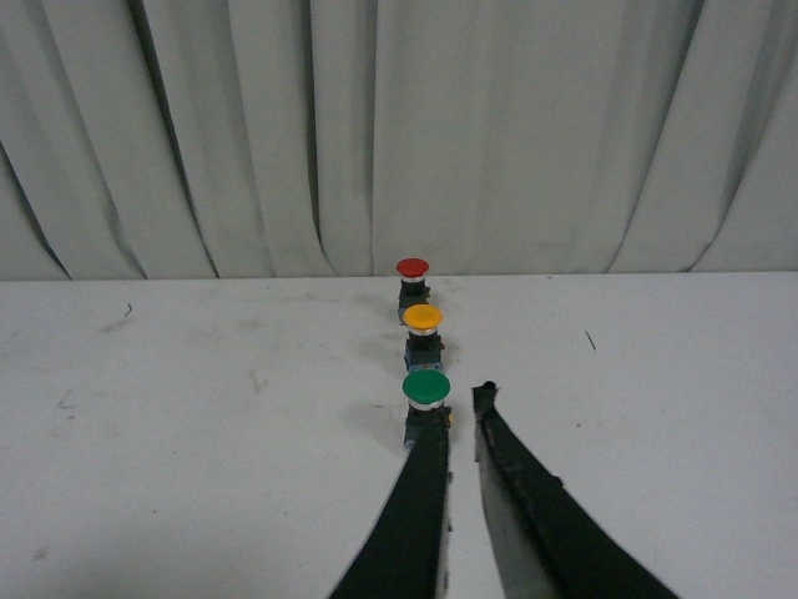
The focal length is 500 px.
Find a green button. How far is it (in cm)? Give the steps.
Location: (425, 387)
Edge pixels: (403, 387), (449, 387)
Size in pixels = 449 − 403 = 46 px
Physical size ≈ 3.7 cm
Depth = focal length × physical size ÷ size in pixels = 500 × 3.7 ÷ 46 = 40.2 cm
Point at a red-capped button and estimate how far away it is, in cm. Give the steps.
Location: (412, 267)
Edge pixels: (397, 268), (428, 268)
Size in pixels = 428 − 397 = 31 px
Physical size ≈ 3.6 cm
Depth = focal length × physical size ÷ size in pixels = 500 × 3.6 ÷ 31 = 58.1 cm
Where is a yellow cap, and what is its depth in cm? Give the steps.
Location: (422, 317)
Edge pixels: (404, 316), (442, 316)
Size in pixels = 442 − 404 = 38 px
Physical size ≈ 3.7 cm
Depth = focal length × physical size ÷ size in pixels = 500 × 3.7 ÷ 38 = 48.7 cm
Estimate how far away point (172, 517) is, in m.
0.390
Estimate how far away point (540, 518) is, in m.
0.068
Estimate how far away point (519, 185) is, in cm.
62.8
